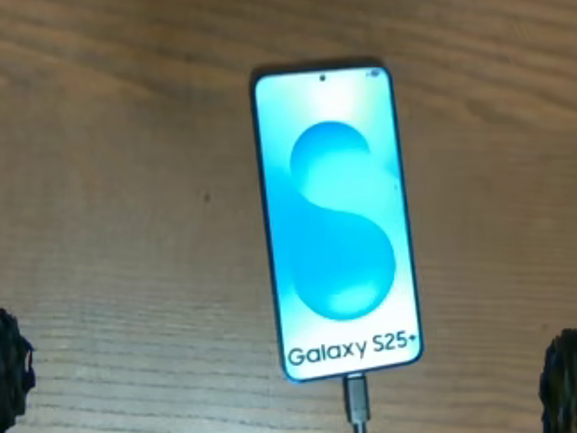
1. How long is the phone physically? A rough figure will do.
16 centimetres
2. I want to know how far the phone is from the camera. A rough figure will do.
30 centimetres
3. Judging by the image, how wide do you think the phone is? A rough figure will do.
7 centimetres
